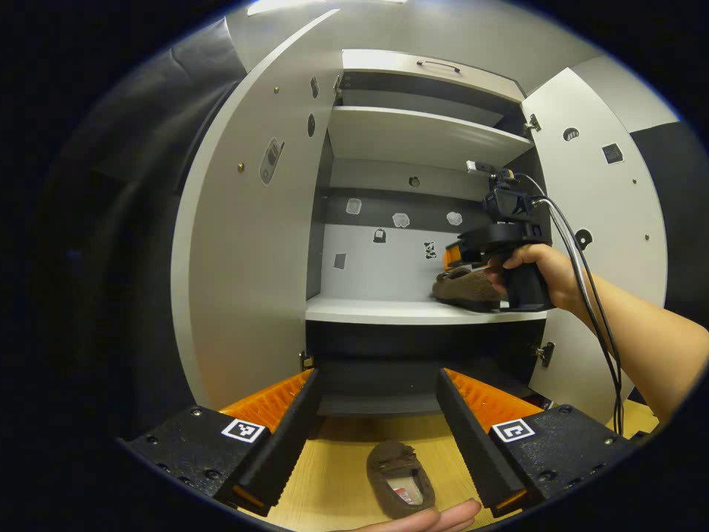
[request] What's the camera depth reading for the surface at [323, 354]? [metres]
[reply] Seen from the camera, the surface at [323, 354] lies at a depth of 0.589 m.
[request] I want to know how far the surface at [456, 181] is from the camera. [metres]
[reply] From where the picture was taken, the surface at [456, 181] is about 0.631 m away.
[request] Compare the depth of the surface at [478, 222] and the surface at [416, 317]. Which is farther?
[reply] Given the surface at [478, 222] and the surface at [416, 317], the farther one from the lens is the surface at [478, 222].
[request] i need the depth for the surface at [427, 195]
[metres]
[reply] The surface at [427, 195] sits 0.634 m from the camera.
